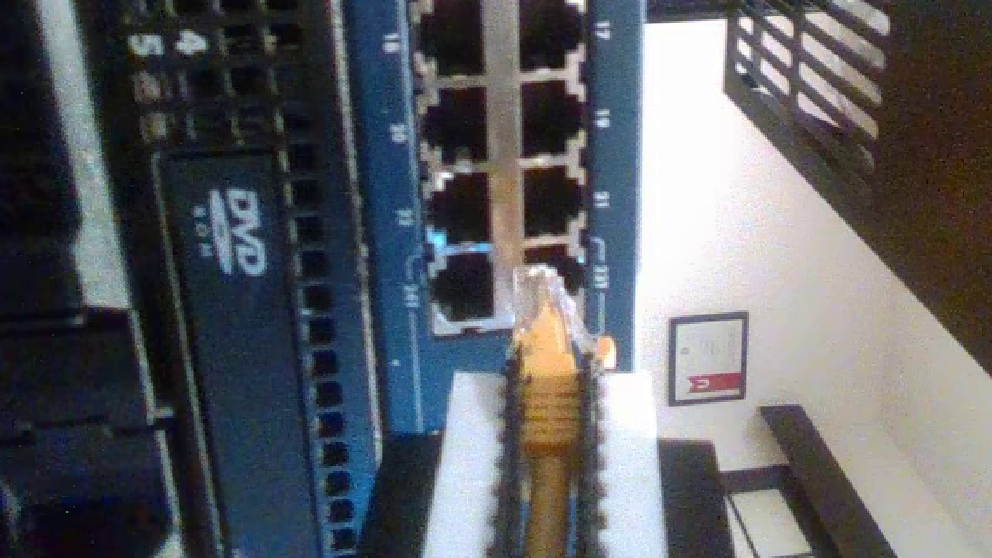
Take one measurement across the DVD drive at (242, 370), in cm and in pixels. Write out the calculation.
Real size ≈ 1.5 cm
Edges: (196, 377), (299, 362)
Size in the image = √((299 − 196)² + (377 − 362)²) = 104 px
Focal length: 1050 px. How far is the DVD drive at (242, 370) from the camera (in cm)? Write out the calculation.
Distance from the camera = focal length × real size ÷ size in the image = 1050 × 1.5 ÷ 104 = 15.1 cm
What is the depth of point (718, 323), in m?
4.45
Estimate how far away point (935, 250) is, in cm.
40.1
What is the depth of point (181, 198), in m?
0.15
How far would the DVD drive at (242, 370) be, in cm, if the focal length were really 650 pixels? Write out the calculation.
Distance from the camera = focal length × real size ÷ size in the image = 650 × 1.5 ÷ 104 = 9.4 cm
